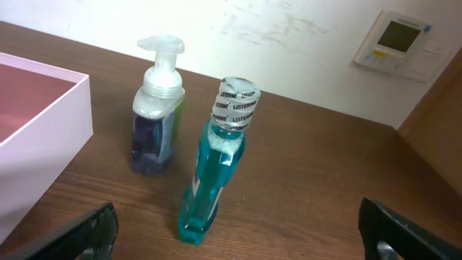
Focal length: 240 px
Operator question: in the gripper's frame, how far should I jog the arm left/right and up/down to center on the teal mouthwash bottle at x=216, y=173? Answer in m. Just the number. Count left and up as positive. (+0.011, -0.041)
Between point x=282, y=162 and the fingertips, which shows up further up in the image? point x=282, y=162
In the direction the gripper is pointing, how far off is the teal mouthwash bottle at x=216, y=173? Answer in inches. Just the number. 3.4
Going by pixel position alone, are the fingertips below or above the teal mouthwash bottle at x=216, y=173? below
